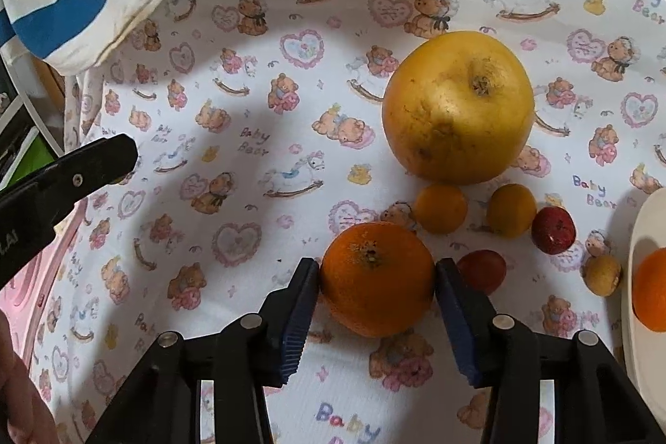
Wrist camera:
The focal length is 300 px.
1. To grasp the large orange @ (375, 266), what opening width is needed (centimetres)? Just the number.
4.3
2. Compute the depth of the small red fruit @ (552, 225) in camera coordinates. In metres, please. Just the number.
0.140
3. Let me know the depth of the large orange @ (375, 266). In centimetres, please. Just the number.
10.4
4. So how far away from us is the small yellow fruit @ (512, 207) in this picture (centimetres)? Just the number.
14.8
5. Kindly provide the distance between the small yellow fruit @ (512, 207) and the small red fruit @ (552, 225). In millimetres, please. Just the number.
26
